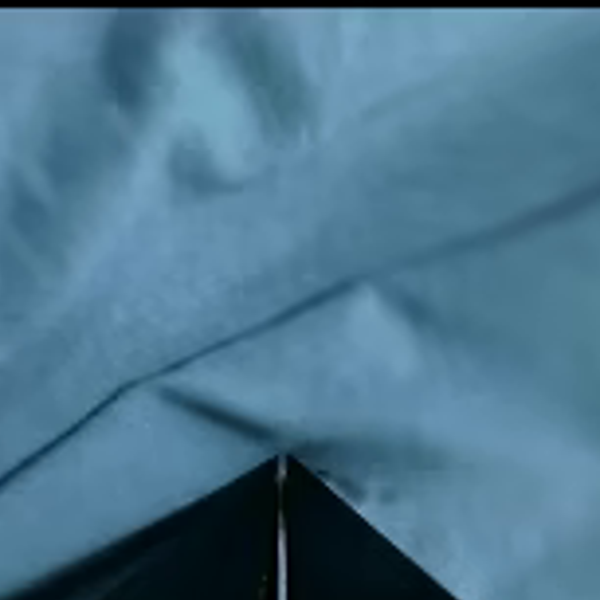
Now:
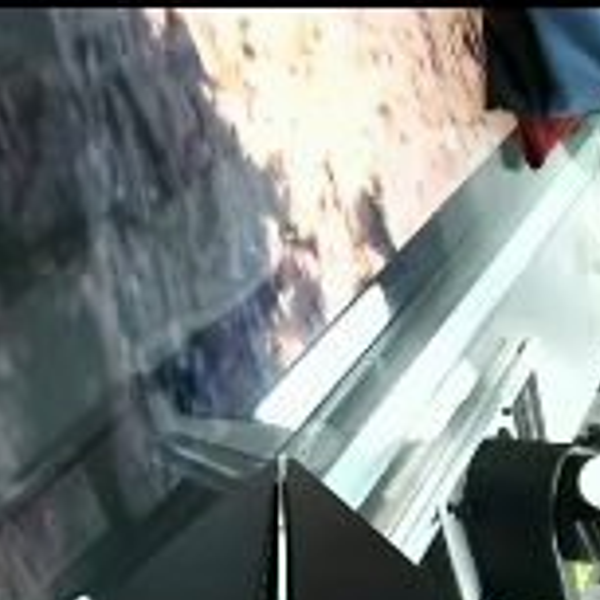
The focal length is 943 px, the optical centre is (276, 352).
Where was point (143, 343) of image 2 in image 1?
out of view
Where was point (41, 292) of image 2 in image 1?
out of view
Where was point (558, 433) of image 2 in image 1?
out of view
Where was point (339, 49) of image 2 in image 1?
out of view
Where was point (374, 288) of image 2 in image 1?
out of view
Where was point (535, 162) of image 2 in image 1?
out of view
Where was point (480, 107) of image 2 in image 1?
out of view
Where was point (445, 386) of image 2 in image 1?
out of view
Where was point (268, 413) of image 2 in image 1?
out of view
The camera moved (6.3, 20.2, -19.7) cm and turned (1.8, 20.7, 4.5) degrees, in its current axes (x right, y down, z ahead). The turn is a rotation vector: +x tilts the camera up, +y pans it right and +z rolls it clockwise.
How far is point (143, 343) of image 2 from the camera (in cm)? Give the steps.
Match in image 1: out of view, so can't triangulate
Depth ≈ 48.5 cm
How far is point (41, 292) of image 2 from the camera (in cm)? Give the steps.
Match in image 1: out of view, so can't triangulate
Depth ≈ 42.7 cm
